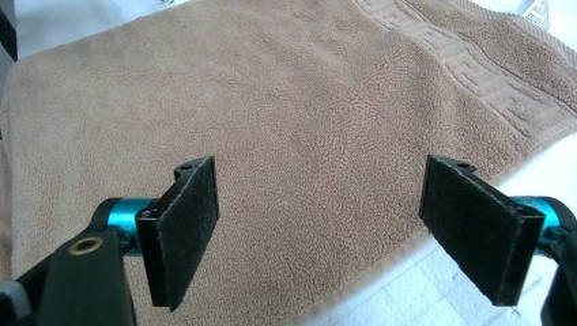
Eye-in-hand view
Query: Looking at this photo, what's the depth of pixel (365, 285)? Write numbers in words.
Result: fifteen centimetres
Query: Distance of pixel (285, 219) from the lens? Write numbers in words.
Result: eighteen centimetres
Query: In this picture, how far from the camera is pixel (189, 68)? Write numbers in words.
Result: twenty-seven centimetres
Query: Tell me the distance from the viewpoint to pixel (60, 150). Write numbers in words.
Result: twenty-two centimetres
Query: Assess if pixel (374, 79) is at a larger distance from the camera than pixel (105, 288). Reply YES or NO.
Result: YES
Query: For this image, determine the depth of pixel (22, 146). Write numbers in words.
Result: twenty-three centimetres
